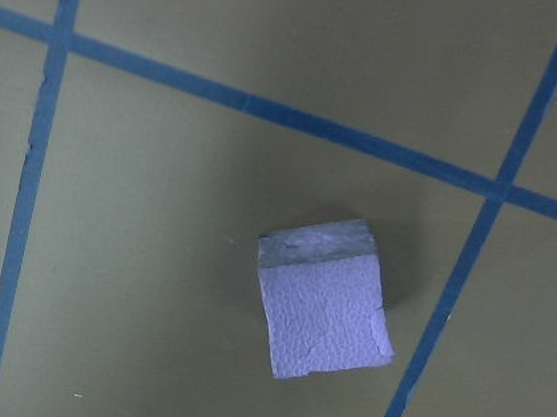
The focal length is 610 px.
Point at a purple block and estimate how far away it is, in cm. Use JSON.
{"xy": [325, 316], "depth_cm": 28.5}
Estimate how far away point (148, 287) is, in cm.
34.1
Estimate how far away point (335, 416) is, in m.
0.367
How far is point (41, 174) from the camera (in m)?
0.321
